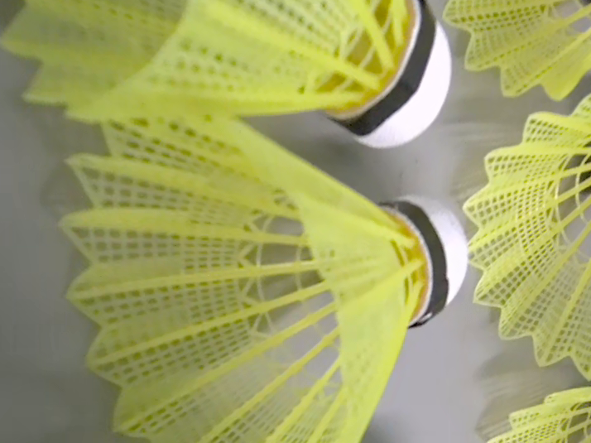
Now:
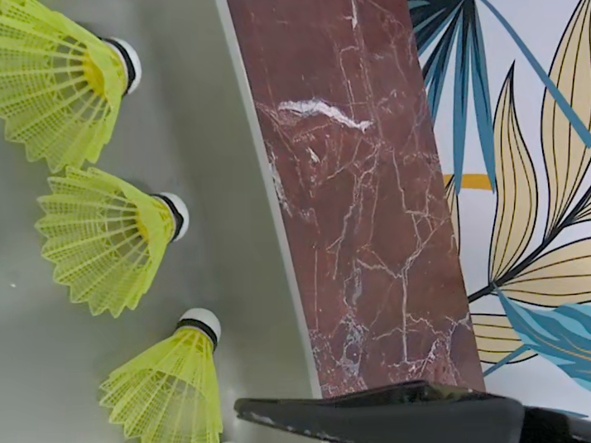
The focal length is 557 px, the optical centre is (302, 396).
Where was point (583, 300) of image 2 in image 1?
out of view
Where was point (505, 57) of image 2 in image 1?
out of view
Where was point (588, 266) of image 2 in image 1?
out of view
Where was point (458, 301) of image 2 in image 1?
out of view
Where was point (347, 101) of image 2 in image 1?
out of view
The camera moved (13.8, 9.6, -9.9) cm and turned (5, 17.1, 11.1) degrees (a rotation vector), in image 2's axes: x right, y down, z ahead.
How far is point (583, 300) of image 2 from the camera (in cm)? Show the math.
Same point in image 1: out of view, so can't triangulate
Depth by eye ≈ 63.4 cm
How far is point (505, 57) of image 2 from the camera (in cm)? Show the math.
Same point in image 1: out of view, so can't triangulate
Depth by eye ≈ 58.7 cm
